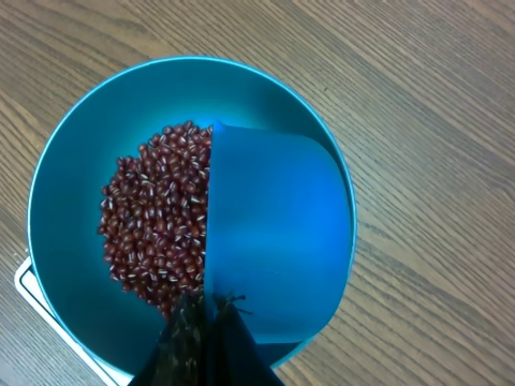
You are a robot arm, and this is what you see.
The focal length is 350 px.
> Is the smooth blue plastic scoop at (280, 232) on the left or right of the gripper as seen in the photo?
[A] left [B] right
B
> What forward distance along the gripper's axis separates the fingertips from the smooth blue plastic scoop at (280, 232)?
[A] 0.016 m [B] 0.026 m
A
